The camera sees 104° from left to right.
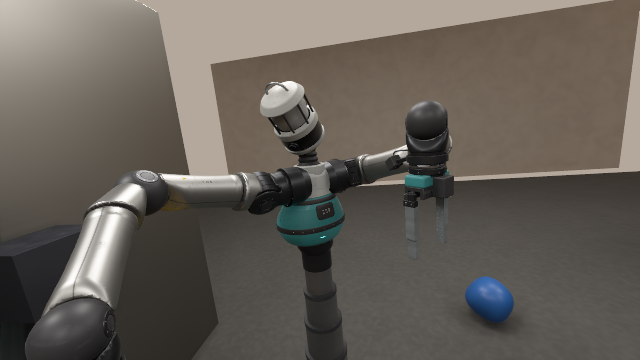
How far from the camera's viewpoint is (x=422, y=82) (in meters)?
6.078

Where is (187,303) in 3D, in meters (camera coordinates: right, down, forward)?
(-0.909, 0.847, 1.740)

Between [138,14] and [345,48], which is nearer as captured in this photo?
[138,14]

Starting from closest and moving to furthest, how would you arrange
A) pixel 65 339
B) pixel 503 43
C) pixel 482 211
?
pixel 65 339 < pixel 482 211 < pixel 503 43

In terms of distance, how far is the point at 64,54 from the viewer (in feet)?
3.620

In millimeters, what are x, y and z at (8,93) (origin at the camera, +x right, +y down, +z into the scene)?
(-1132, -314, 922)

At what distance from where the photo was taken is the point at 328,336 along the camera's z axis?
878 mm

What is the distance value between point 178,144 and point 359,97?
17.608 feet

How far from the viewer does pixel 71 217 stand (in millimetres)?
1093

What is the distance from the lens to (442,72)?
5.964m

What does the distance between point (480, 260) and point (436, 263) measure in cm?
44.4

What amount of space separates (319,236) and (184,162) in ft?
4.653

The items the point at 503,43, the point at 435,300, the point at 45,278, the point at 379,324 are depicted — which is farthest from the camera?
the point at 503,43

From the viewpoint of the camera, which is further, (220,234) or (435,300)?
(220,234)

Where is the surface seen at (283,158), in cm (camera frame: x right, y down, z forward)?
(-101.5, -59.8, 705.3)

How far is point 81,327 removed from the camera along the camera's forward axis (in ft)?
0.850

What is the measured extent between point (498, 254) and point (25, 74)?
3667mm

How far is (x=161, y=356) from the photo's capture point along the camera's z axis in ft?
4.940

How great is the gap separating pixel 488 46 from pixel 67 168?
733.2cm

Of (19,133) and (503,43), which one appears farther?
(503,43)

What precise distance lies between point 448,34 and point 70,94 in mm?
6835

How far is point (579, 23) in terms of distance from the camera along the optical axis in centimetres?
534.7

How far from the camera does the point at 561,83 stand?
5614 mm
